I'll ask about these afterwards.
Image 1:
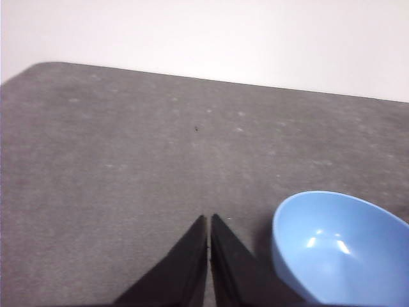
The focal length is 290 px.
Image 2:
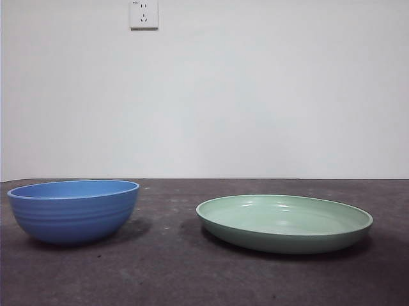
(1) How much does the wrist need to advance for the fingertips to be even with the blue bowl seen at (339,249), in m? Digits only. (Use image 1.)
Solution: 0.129
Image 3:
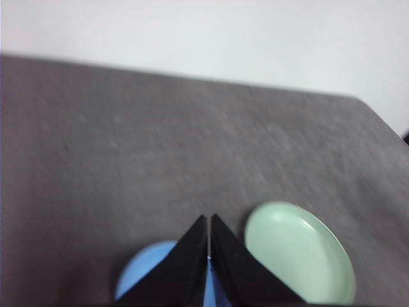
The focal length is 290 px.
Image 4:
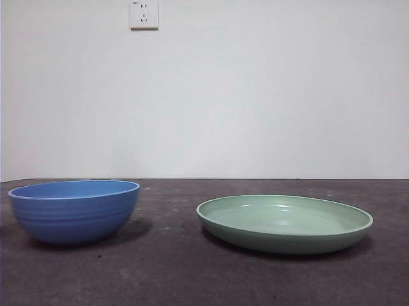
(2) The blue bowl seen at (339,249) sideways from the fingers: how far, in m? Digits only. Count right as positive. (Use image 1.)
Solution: +0.126
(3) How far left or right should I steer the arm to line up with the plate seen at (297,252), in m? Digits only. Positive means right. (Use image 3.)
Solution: +0.153
